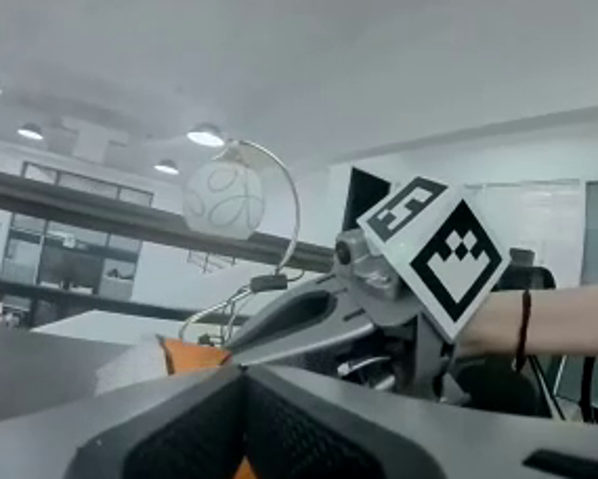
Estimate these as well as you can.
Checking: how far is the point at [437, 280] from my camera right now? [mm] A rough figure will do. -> 170mm
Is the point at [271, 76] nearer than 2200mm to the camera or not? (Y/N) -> N
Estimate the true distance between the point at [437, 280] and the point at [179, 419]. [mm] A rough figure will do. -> 145mm
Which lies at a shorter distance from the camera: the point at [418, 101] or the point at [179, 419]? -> The point at [179, 419]
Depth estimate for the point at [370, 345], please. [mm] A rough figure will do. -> 192mm
